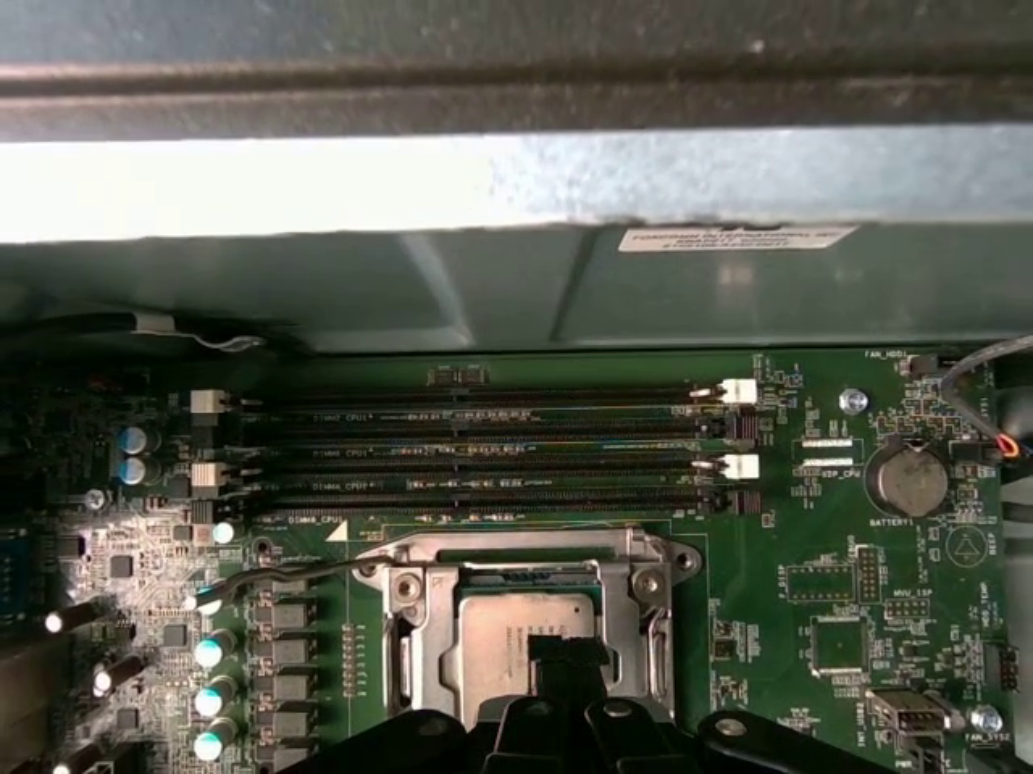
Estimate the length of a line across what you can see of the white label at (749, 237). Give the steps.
Real span ≈ 3.0 cm
Endpoints: (622, 240), (844, 236)
Span in the image = sqrt((844 - 622)^2 + (240 - 236)^2) = 222 px
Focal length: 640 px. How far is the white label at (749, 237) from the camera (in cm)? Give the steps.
Distance from the camera = focal length * real span / span in the image = 640 * 3.0 / 222 = 8.6 cm
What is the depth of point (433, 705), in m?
0.179
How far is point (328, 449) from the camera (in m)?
0.191
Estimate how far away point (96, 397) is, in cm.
19.3
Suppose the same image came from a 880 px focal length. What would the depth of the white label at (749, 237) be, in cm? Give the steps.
Distance from the camera = focal length * real span / span in the image = 880 * 3.0 / 222 = 11.9 cm
